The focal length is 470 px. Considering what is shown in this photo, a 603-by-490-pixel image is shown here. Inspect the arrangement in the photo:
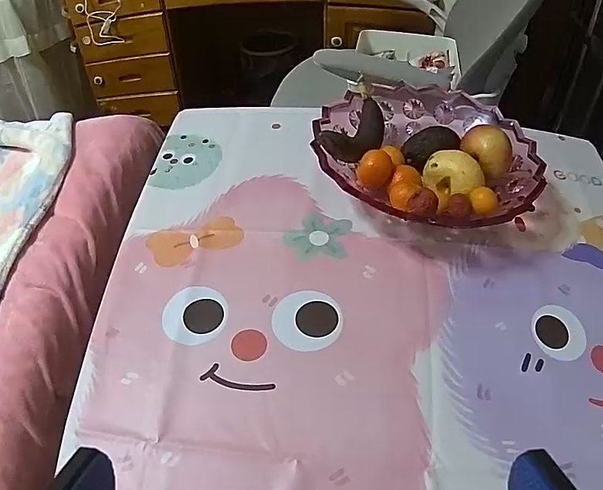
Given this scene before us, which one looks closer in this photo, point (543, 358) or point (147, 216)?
point (543, 358)

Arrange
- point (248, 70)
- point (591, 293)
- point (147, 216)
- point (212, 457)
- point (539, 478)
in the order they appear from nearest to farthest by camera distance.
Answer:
1. point (539, 478)
2. point (212, 457)
3. point (591, 293)
4. point (147, 216)
5. point (248, 70)

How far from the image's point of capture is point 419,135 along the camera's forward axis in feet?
1.85

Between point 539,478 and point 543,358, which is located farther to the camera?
point 543,358

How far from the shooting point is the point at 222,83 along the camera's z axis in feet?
6.17

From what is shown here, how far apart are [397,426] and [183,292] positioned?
0.832ft

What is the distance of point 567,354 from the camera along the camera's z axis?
417 mm

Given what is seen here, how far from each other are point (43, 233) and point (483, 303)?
694 millimetres

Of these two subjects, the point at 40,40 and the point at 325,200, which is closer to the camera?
the point at 325,200

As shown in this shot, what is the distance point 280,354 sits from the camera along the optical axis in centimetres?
42.9

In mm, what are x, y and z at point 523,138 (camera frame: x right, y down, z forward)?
(279, -144, 542)

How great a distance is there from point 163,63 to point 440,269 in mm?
1328

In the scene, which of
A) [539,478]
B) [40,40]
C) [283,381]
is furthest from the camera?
[40,40]

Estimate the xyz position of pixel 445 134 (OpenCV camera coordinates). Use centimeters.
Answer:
(17.6, -14.1, 55.5)

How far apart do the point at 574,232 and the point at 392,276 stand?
261 millimetres

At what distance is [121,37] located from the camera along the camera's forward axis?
138.1 centimetres

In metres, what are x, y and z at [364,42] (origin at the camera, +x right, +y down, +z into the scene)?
(0.160, -0.533, 1.141)

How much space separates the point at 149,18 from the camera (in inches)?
52.65

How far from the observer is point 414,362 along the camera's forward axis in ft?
1.37

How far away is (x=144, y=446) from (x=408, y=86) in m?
0.54

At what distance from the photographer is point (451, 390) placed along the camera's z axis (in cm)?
39.8

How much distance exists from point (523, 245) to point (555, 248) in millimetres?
45

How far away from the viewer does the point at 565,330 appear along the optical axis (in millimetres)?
436
